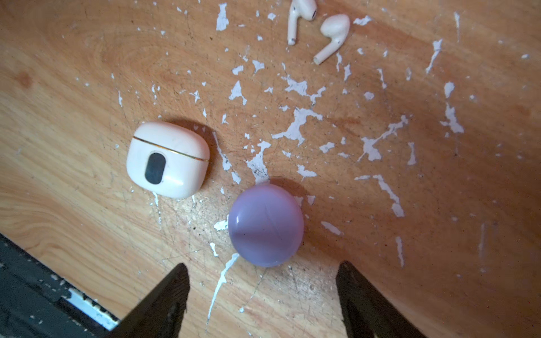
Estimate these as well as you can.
In gripper coordinates, how is the pale lavender earbud near (x=335, y=27) offset from the fingertips? Reply in plain English.
Answer:
Move the gripper 49 mm to the right, 106 mm up and 87 mm forward.
For alignment with the round lavender charging case near (x=265, y=214), how should the TCP move across and up or down in its own frame? Reply in plain English.
Answer:
That's 2 mm to the right and 7 mm up.
In gripper-forward terms, how far away is the round lavender charging case near (x=265, y=214) from the tips? Reply in plain English.
Answer:
Approx. 32 mm.
